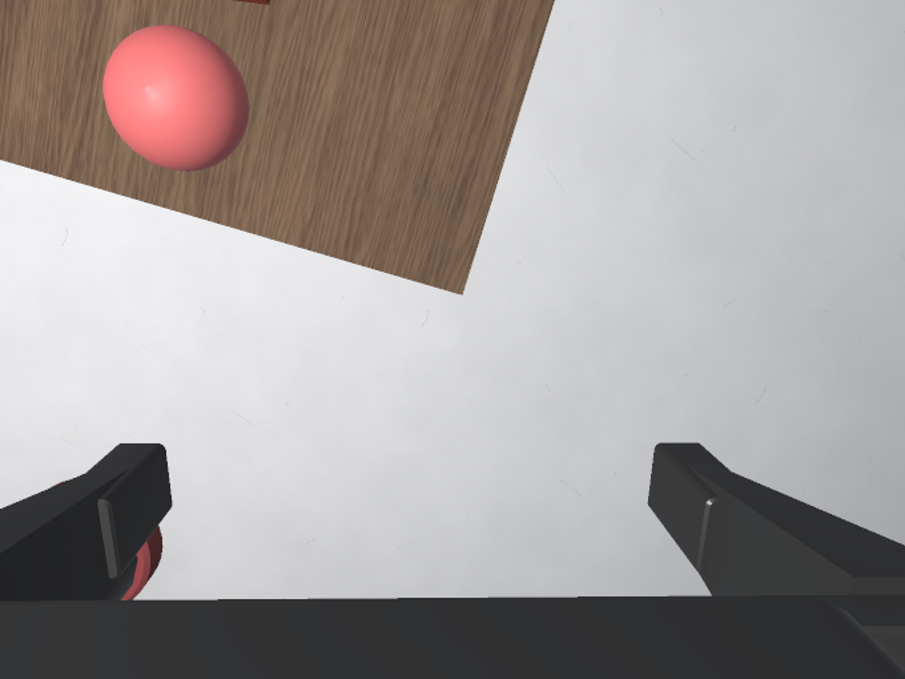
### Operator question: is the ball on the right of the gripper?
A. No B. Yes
A

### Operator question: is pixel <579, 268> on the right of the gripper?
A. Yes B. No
A

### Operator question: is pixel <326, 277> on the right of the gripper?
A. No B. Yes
A

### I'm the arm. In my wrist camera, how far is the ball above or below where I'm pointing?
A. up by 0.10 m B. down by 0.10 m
A

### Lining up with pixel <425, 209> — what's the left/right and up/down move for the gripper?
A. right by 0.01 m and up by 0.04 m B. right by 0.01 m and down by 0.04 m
A

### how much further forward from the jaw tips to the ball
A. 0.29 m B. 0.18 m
B

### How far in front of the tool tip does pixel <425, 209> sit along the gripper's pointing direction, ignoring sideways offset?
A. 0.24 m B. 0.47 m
A

